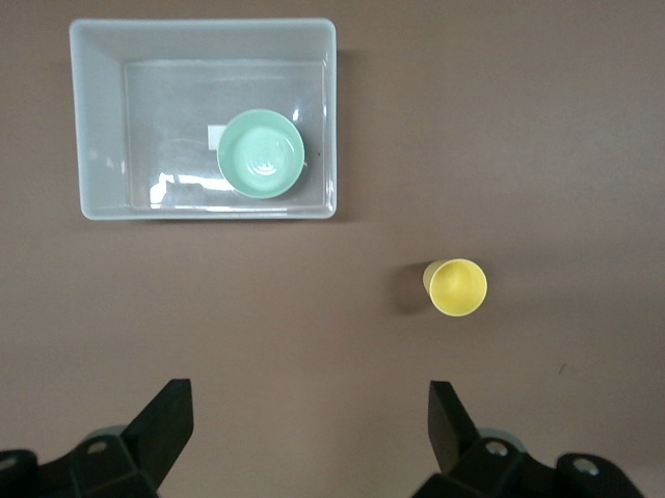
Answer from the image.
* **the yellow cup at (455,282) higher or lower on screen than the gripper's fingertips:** higher
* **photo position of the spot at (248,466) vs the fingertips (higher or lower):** lower
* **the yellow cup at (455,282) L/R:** right
